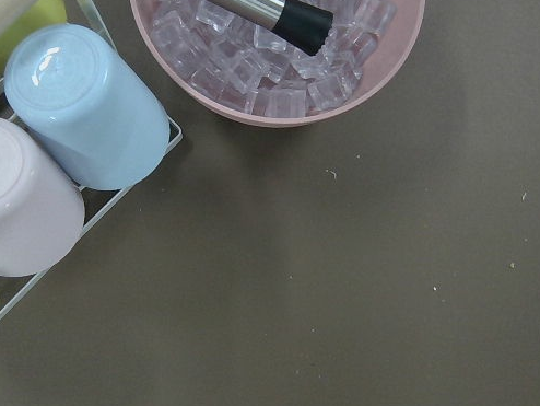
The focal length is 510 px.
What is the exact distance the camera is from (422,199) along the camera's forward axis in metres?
0.429

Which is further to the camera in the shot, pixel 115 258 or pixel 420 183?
pixel 420 183

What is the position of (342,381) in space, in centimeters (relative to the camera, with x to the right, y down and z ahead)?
(5.7, 14.1, 40.2)

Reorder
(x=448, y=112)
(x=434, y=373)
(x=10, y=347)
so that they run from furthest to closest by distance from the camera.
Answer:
(x=448, y=112), (x=434, y=373), (x=10, y=347)

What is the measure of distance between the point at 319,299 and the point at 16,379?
9.38 inches

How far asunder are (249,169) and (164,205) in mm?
75

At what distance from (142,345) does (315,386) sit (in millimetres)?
138

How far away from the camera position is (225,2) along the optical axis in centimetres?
33.3

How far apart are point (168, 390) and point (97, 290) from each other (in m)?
0.094

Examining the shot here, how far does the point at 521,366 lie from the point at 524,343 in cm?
1.9

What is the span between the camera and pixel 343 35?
15.45 inches

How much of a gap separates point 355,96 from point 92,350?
0.894 ft

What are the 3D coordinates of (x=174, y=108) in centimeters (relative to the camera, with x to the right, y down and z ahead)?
(-7.9, -7.7, 41.6)

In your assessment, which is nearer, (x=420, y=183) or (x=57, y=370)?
(x=57, y=370)

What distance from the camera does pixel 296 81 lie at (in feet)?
1.264

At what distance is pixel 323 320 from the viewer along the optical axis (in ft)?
1.333

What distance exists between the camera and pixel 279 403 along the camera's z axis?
1.293 ft

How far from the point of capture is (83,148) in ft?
0.885

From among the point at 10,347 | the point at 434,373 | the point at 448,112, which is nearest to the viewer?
the point at 10,347

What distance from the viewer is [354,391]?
0.402m

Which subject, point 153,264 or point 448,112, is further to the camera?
point 448,112

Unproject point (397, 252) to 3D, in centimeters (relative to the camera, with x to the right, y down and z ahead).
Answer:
(10.5, 4.0, 42.0)

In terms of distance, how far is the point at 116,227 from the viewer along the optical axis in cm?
39.8
